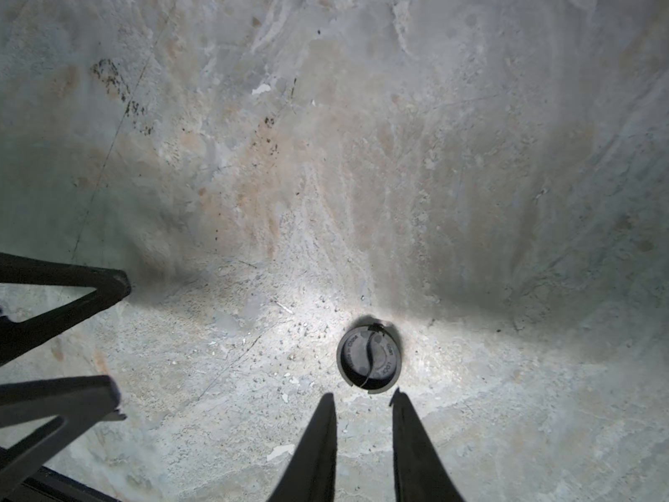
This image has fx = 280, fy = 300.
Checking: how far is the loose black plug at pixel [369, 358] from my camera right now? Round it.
6 inches
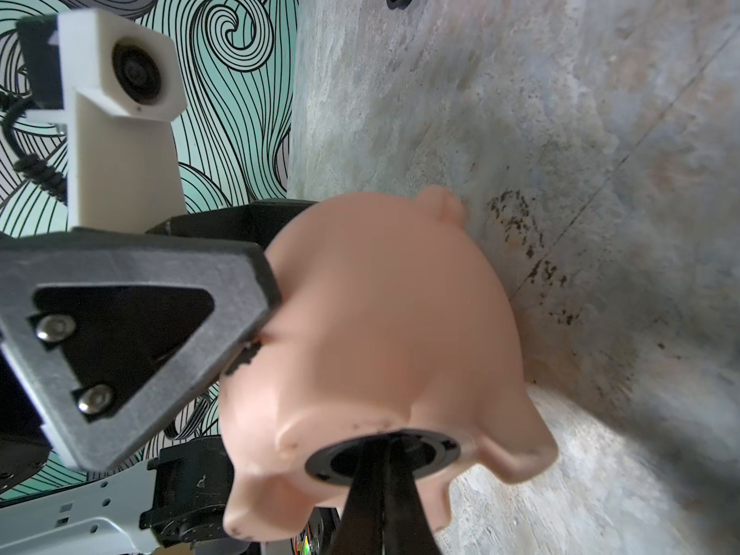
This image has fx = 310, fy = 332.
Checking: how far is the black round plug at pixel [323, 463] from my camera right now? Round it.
3 inches
